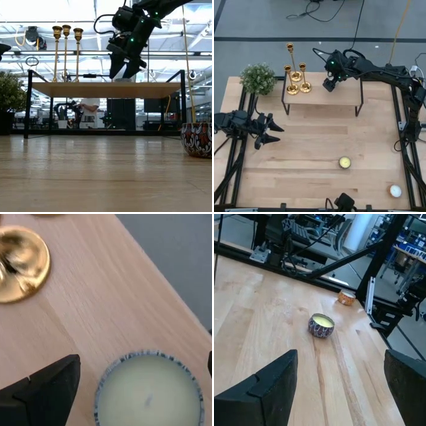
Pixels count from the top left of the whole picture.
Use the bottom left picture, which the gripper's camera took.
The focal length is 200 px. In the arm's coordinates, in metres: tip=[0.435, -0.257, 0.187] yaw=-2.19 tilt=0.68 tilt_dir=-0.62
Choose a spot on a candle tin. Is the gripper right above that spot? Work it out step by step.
Candle tin: pixel (148, 396)
Going straight down, the gripper lands at: (144, 360)
Error right in the image ≈ 0.003 m
Error up in the image ≈ -0.019 m
Image right, in the arm's axes = (cos(yaw), sin(yaw)) = (cos(-2.19), sin(-2.19)) = (-0.580, -0.814)
Image up, in the arm's axes = (-sin(yaw), cos(yaw)) = (0.814, -0.580)
Move = error right × image right + error up × image up = 0.003 × (-0.580, -0.814) + (-0.019) × (0.814, -0.580) = (-0.017, 0.009) m
Goal = tip + move = (0.435, -0.257) + (-0.017, 0.009) = (0.418, -0.248) m
Length of the move = √((-0.017)² + 0.009²) = 0.019 m
Lined up (within 0.02 m)? 0.019 < 0.02, so yes
